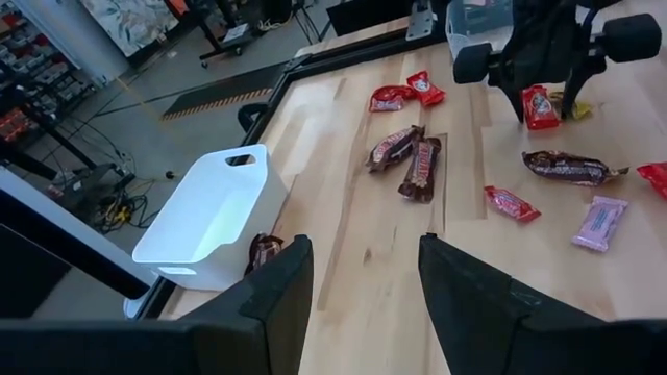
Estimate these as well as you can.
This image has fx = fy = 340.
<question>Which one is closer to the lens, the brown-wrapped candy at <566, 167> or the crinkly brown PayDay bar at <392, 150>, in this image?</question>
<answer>The brown-wrapped candy</answer>
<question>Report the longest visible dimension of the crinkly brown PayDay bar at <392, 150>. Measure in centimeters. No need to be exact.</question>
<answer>~8 centimeters</answer>
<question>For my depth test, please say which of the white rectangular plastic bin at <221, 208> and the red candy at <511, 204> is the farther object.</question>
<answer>The white rectangular plastic bin</answer>
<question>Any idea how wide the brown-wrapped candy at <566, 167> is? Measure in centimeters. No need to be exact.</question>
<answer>~3 centimeters</answer>
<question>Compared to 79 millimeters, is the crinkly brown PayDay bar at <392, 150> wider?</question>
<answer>No</answer>
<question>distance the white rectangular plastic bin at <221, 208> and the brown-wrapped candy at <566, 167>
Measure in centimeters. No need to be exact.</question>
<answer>~47 centimeters</answer>
